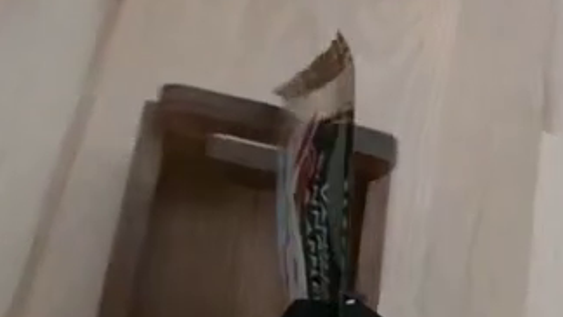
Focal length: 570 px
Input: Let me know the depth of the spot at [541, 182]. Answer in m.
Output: 0.250 m
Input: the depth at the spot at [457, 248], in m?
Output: 0.230 m
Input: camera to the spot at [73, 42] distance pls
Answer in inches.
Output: 8.5 in
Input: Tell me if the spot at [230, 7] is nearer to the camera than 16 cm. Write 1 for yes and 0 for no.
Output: 0
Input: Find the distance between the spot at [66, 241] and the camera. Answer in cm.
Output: 19.3 cm
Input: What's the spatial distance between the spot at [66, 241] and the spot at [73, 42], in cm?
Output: 7.5 cm
